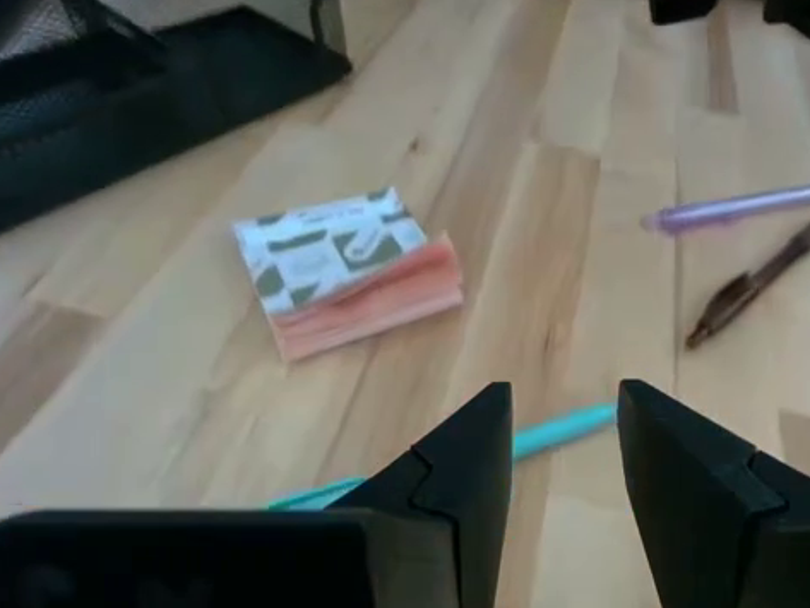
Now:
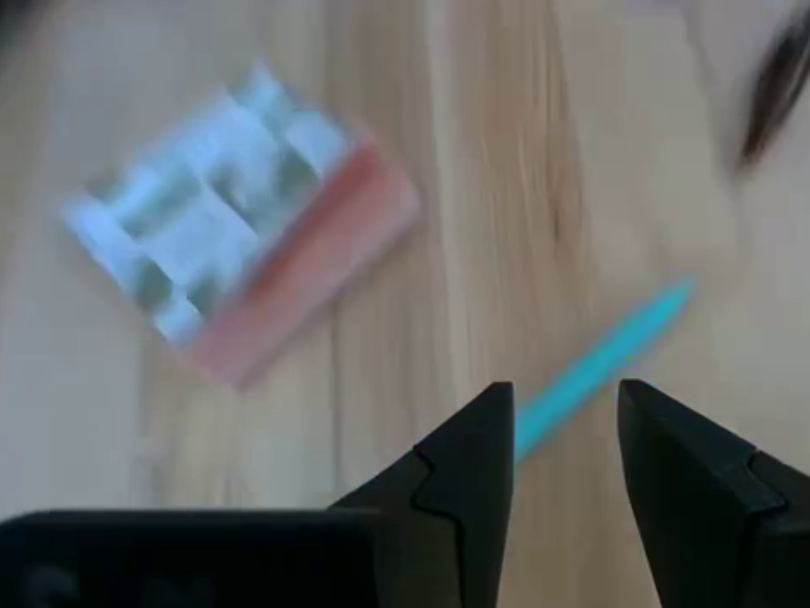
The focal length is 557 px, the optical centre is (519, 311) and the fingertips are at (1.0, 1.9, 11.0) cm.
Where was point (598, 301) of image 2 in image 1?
[557, 396]
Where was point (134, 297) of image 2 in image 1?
[256, 281]
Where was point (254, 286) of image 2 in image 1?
[333, 303]
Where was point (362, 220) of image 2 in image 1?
[420, 290]
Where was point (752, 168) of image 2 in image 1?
[691, 354]
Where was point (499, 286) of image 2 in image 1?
[494, 365]
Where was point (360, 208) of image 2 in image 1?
[422, 283]
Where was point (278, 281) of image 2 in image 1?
[350, 306]
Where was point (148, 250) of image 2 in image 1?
[276, 261]
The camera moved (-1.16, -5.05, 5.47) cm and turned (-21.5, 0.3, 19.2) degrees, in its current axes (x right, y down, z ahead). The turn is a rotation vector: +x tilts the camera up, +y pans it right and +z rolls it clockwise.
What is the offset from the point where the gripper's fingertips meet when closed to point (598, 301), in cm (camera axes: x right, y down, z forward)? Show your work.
In image 1: (557, 396)
Lens distortion: small
Without the rotation = (557, 396) rotated by (21.5, -0.3, -19.2) degrees = (546, 171)
Disparity in y = 171 - 301 = -130 px
Pixels from centre = 171 - 311 = -140 px
Depth = (focal length · move down - pixels from centre · move ahead) / disparity = (557 · (-5.05) - (-140) · 5.47) / (-130) = (-2812.85 - (-765.8)) / (-130) = -2047.05 / (-130) = 15.7 cm
Right of the camera = (x - centre x) · depth / focal length = (598 - 519) · 15.7 / 557 = 2.2 cm
Down from the camera = (y - centre y) · depth / focal length = (301 - 311) · 15.7 / 557 = -0.3 cm
From the fingertips = (right, down, depth) - fingertips = (2.2, -0.3, 15.7) - (1.0, 1.9, 11.0) = (1.2, -2.2, 4.7) cm
Between the fingers? no
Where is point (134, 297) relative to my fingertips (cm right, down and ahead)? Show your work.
In image 1: (256, 281)
Lens distortion: small
Without the rotation = (256, 281) rotated by (21.5, -0.3, -19.2) degrees = (204, 160)
Disparity in y = 160 - 297 = -137 px
Pixels from centre = 160 - 311 = -151 px
Depth = (focal length · move down - pixels from centre · move ahead) / disparity = (557 · (-5.05) - (-151) · 5.47) / (-137) = (-2812.85 - (-825.97)) / (-137) = -1986.88 / (-137) = 14.5 cm
Right of the camera ≈ -10.2 cm
Down from the camera ≈ -0.4 cm
From the fingertips = (right, down, depth) - fingertips = (-10.2, -0.4, 14.5) - (1.0, 1.9, 11.0) = (-11.2, -2.3, 3.5) cm
Between the fingers? no
